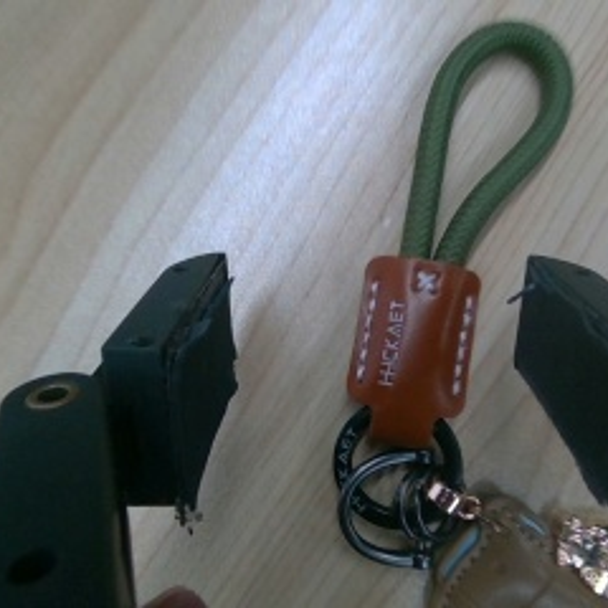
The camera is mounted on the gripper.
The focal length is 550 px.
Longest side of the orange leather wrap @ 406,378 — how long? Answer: I'd put the orange leather wrap @ 406,378 at 1.6 in.
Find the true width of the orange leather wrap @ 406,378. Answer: My estimate is 0.9 in.
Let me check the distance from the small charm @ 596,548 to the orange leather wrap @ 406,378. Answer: About 2.3 in.
